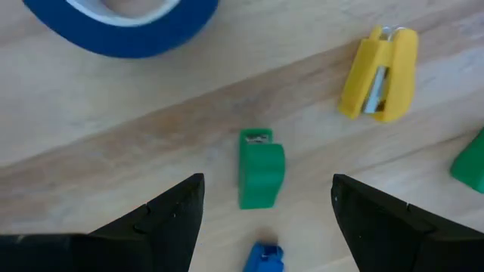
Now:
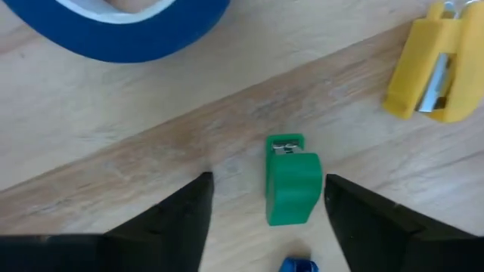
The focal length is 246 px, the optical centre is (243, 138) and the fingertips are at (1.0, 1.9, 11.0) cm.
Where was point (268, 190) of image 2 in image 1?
[240, 176]
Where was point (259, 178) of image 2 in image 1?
[233, 166]
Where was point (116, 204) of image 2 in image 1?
[101, 188]
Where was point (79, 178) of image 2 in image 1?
[65, 163]
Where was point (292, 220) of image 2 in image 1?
[260, 204]
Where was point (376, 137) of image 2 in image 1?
[332, 134]
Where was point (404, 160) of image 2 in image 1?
[357, 155]
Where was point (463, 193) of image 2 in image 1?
[405, 185]
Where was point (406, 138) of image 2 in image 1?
[357, 136]
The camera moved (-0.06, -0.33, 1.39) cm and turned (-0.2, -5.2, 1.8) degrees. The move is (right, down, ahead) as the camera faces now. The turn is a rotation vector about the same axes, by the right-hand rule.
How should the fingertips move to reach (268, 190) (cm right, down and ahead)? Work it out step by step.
Same point in image 1: (240, 176)
Lens distortion: small
With the camera's turn undone = (240, 176) rotated by (0.2, 5.2, -1.8) degrees = (264, 175)
Shift in y = 175 - 190 = -15 px
Pixels from centre = 175 - 138 = 37 px
Depth = (focal length · move down - pixels from centre · move ahead) / shift = (246 · (-0.33) - 37 · 1.39) / (-15) = (-81.18 - 51.43) / (-15) = -132.61 / (-15) = 8.8 cm
Right of the camera = (x - centre x) · depth / focal length = (268 - 243) · 8.8 / 246 = 0.9 cm
Down from the camera = (y - centre y) · depth / focal length = (190 - 138) · 8.8 / 246 = 1.9 cm
From the fingertips = (right, down, depth) - fingertips = (0.9, 1.9, 8.8) - (1.0, 1.9, 11.0) = (-0.1, 0.0, -2.2) cm
Between the fingers? yes
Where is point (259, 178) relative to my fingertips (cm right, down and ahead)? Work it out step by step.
Same point in image 1: (233, 166)
Lens distortion: small
With the camera's turn undone = (233, 166) rotated by (0.2, 5.2, -1.8) degrees = (256, 165)
Shift in y = 165 - 178 = -13 px
Pixels from centre = 165 - 138 = 27 px
Depth = (focal length · move down - pixels from centre · move ahead) / shift = (246 · (-0.33) - 27 · 1.39) / (-13) = (-81.18 - 37.53) / (-13) = -118.71 / (-13) = 9.1 cm
Right of the camera = (x - centre x) · depth / focal length = (259 - 243) · 9.1 / 246 = 0.6 cm
Down from the camera = (y - centre y) · depth / focal length = (178 - 138) · 9.1 / 246 = 1.5 cm
From the fingertips = (right, down, depth) - fingertips = (0.6, 1.5, 9.1) - (1.0, 1.9, 11.0) = (-0.4, -0.4, -1.9) cm
Between the fingers? yes
